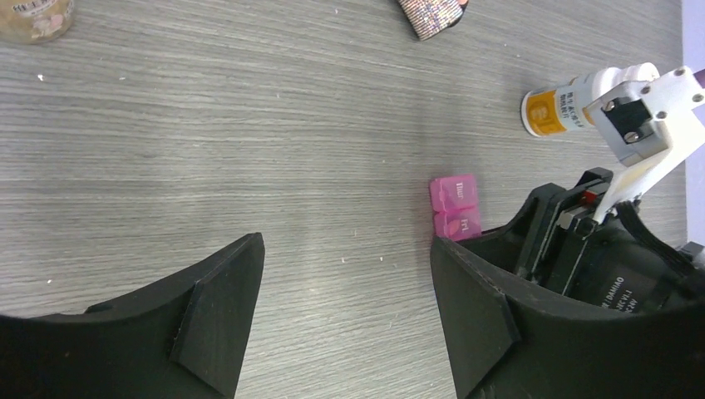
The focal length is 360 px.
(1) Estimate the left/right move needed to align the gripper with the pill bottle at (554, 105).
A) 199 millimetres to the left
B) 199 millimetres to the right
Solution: B
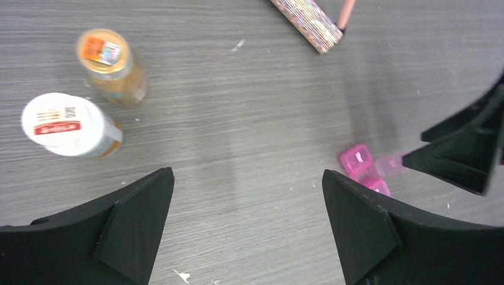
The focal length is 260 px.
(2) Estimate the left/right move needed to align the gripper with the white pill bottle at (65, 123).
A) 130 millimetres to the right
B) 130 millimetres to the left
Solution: B
